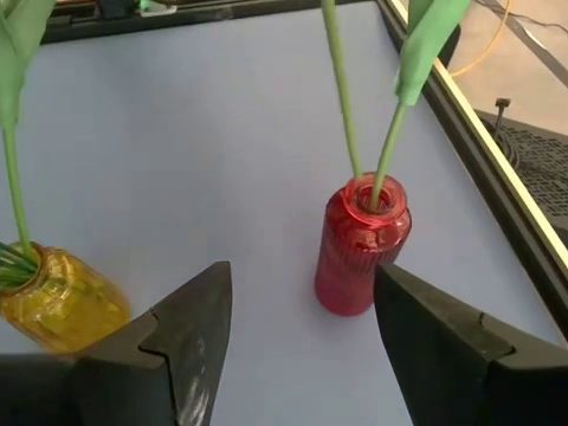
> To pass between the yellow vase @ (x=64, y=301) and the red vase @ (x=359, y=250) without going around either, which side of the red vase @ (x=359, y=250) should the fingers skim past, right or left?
left
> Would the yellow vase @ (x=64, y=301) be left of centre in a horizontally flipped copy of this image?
no
